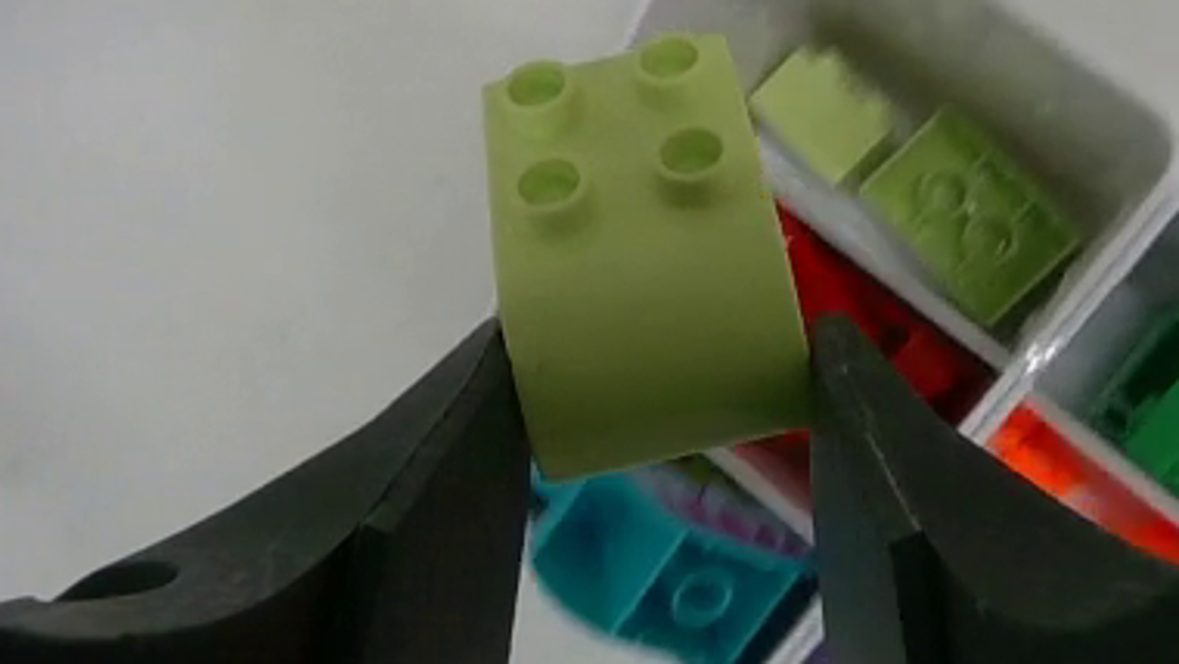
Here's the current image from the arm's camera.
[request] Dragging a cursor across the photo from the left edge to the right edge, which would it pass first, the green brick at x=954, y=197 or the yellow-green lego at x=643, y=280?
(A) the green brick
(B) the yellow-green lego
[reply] B
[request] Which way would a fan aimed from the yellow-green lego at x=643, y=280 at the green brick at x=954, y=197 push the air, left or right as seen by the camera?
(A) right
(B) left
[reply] A
